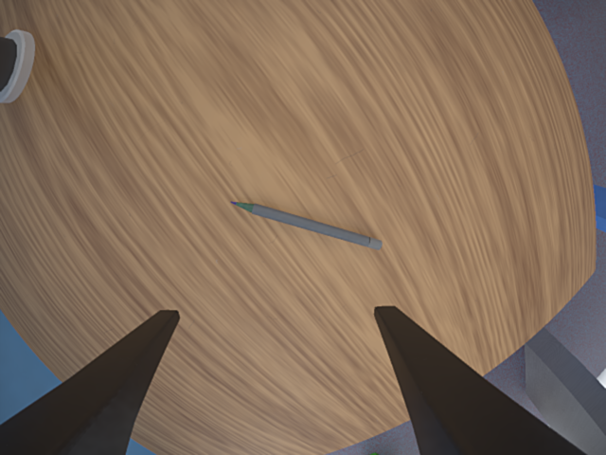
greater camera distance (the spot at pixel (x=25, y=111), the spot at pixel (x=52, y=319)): spot at pixel (x=52, y=319)
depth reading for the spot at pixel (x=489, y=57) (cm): 18.5
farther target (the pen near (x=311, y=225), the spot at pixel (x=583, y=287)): spot at pixel (x=583, y=287)
